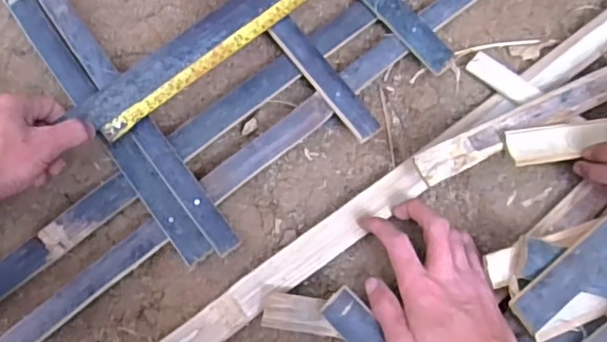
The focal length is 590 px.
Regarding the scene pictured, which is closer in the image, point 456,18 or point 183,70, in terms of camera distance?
point 183,70

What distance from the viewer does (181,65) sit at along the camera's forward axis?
515 millimetres

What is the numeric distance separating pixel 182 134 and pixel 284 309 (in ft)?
0.578

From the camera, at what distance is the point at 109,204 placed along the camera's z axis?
0.500 m

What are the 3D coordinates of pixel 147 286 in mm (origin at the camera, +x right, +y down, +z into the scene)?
(-139, 101, 514)

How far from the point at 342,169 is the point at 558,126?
0.636 feet

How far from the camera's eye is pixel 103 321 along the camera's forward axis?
0.504 m

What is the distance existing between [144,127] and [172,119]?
0.043 metres

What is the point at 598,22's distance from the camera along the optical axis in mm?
593

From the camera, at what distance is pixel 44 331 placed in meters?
0.474

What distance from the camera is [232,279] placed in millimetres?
519

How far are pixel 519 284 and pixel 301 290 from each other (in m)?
0.177

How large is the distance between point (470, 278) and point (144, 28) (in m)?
0.375

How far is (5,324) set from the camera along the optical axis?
0.485m

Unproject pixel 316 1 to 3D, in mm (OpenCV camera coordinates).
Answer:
(11, -171, 582)

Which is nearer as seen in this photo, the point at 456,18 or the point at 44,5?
the point at 44,5

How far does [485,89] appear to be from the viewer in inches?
22.56

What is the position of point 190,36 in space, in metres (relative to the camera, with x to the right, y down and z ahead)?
(-0.104, -0.123, 0.519)

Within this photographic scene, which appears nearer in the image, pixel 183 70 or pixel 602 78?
pixel 183 70

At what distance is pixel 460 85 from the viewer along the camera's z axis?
57.4cm

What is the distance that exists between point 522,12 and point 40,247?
0.516 m
